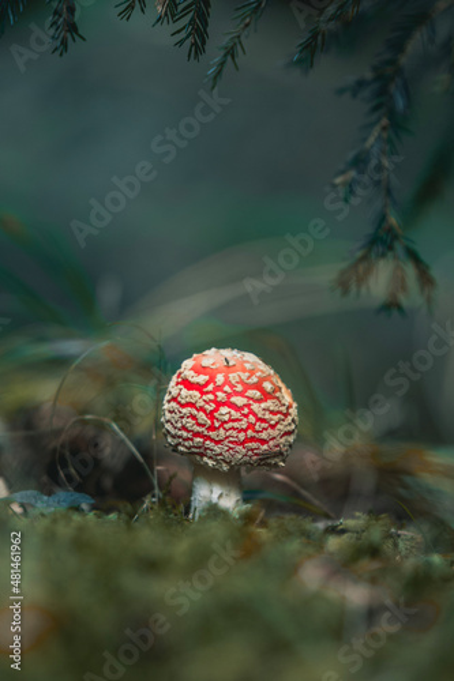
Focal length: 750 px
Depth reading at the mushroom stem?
29.7 cm
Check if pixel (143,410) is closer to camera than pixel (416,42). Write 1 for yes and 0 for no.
0
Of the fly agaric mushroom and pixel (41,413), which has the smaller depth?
The fly agaric mushroom
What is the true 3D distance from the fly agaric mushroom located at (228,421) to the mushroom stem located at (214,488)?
3.7 cm
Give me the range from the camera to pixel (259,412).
27.6 cm
